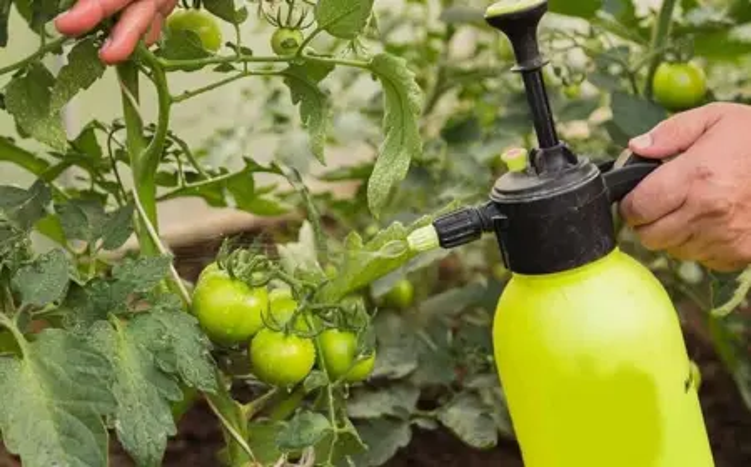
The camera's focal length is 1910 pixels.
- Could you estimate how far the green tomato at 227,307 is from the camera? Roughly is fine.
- 121 cm
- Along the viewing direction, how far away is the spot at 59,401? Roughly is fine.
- 109 cm
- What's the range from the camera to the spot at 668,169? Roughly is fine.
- 117 cm
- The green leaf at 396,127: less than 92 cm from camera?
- no
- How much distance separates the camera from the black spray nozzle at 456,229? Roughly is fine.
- 116 cm
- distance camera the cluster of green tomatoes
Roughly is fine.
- 123 cm
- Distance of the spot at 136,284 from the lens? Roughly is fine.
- 116 cm
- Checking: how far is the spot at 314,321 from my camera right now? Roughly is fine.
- 125 cm
